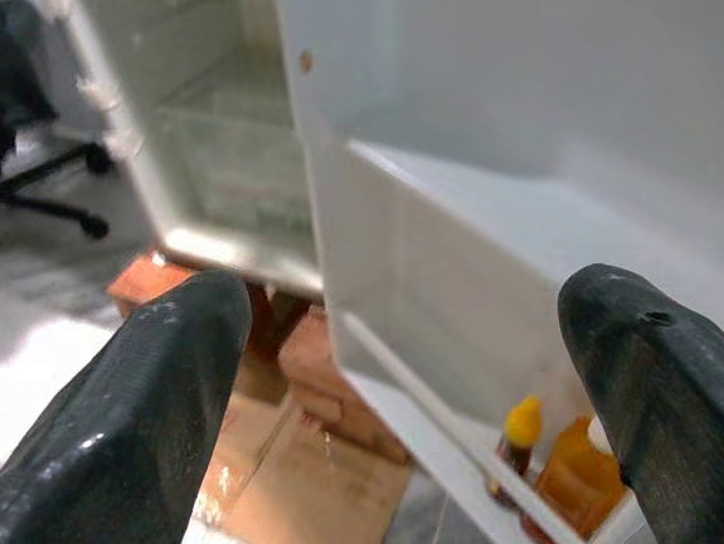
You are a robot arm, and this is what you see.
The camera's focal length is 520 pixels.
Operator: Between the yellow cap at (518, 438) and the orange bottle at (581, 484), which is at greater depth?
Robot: The yellow cap
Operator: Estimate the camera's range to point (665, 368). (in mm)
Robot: 67 millimetres
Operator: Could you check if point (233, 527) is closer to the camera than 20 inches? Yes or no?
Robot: No
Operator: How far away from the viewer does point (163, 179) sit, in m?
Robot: 0.842 metres
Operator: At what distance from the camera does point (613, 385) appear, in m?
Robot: 0.082 metres
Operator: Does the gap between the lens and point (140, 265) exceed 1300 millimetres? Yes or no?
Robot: No
